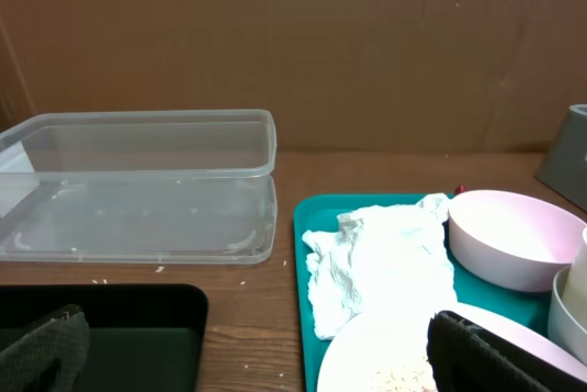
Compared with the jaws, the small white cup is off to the right.
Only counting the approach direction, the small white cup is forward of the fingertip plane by 11.9 centimetres.
